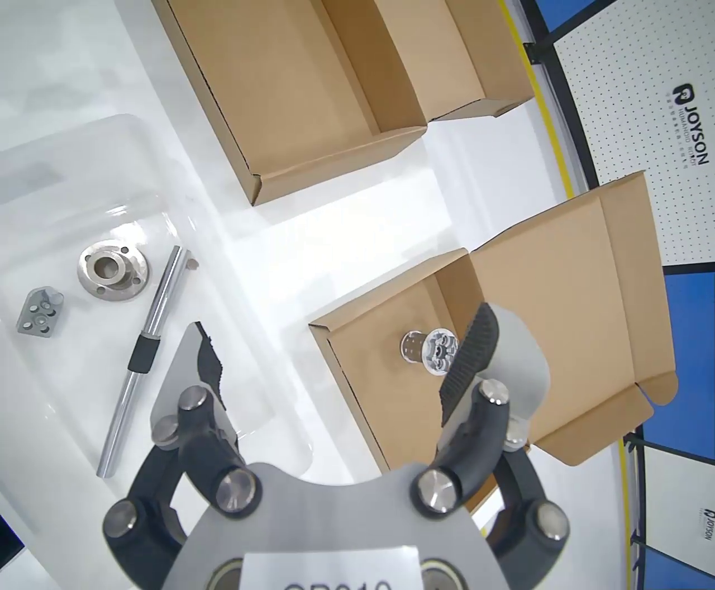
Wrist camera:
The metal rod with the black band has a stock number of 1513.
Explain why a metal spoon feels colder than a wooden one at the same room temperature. Metal conducts heat away from your hand faster than wood does.
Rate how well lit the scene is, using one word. Bright
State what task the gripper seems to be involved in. It seems to be sorting or packing metal parts between a clear tray and cardboard boxes.
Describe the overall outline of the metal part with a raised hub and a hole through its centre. Round, like a disc
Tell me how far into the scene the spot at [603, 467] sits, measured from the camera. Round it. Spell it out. One hundred fifty-two centimetres
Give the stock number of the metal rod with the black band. The stock number of the metal rod with the black band is 1513.
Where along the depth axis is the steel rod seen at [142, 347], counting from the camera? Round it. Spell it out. Twenty-four centimetres
